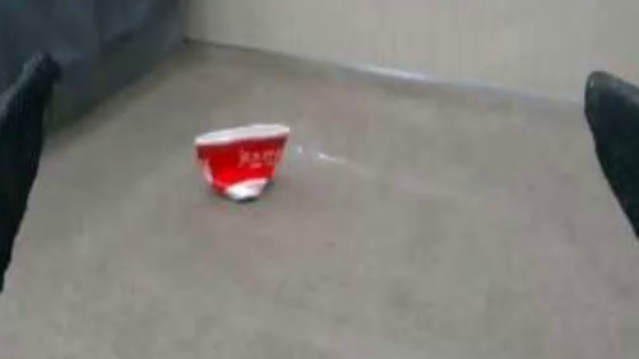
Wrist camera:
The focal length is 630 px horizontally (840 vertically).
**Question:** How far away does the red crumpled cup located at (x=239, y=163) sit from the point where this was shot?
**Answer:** Approximately 103.4 centimetres.

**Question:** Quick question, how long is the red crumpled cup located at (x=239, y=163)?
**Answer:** 13.3 centimetres end to end.

